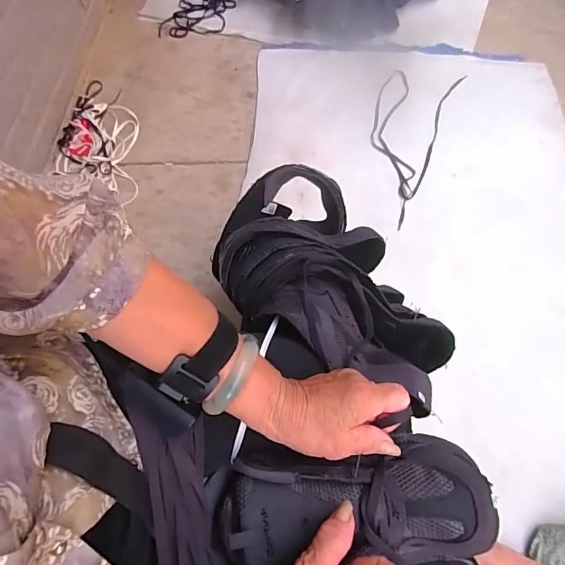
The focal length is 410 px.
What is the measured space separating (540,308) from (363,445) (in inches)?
27.08

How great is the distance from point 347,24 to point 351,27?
1.2 centimetres

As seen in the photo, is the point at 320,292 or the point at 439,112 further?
the point at 439,112

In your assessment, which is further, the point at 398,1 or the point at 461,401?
the point at 398,1

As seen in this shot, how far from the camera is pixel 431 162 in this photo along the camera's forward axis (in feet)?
3.23

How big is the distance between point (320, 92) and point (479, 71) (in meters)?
0.43

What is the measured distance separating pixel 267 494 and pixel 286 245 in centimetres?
28.7

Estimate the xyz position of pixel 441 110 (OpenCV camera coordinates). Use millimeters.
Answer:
(403, -438, 1063)

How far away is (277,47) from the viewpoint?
118.4 centimetres

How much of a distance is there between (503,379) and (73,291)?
77.6cm

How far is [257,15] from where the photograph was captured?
1.23 metres

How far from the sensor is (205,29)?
1.23 metres

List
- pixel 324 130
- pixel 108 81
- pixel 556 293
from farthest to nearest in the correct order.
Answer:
pixel 108 81, pixel 324 130, pixel 556 293

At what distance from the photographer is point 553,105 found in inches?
41.60

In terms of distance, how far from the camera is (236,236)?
22.33 inches

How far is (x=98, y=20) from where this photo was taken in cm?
121.5

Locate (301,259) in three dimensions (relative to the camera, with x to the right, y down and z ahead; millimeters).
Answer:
(22, -28, 498)

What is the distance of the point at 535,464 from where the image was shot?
714 mm

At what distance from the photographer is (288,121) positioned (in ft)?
3.46

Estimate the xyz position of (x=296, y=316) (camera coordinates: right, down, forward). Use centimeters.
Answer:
(1.4, 3.6, 42.3)

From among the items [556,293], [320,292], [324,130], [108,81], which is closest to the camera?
[320,292]

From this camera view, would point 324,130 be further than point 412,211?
Yes

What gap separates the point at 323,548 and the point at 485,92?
1160 millimetres
